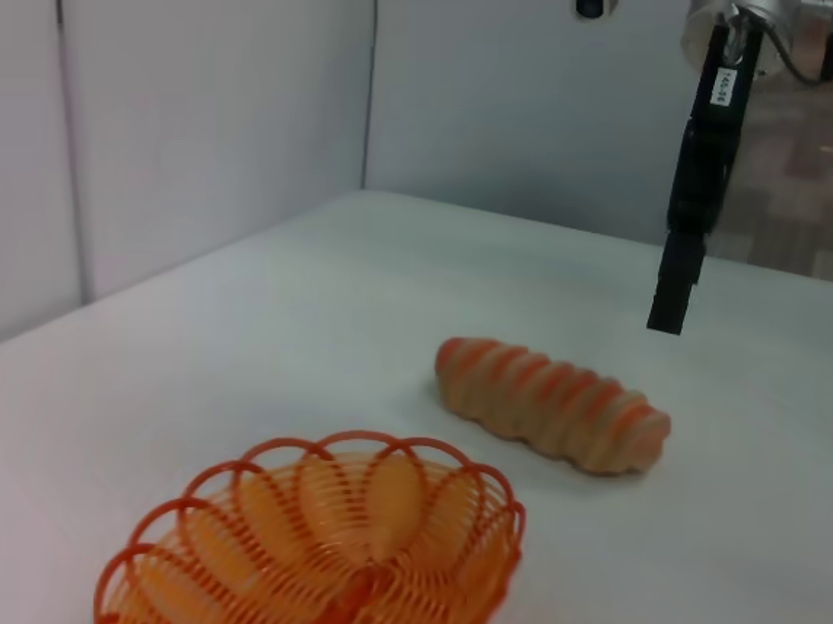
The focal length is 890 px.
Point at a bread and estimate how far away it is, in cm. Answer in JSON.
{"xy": [555, 407], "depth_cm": 46.2}
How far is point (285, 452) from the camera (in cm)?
45.6
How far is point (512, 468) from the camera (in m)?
0.462
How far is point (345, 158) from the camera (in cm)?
86.9
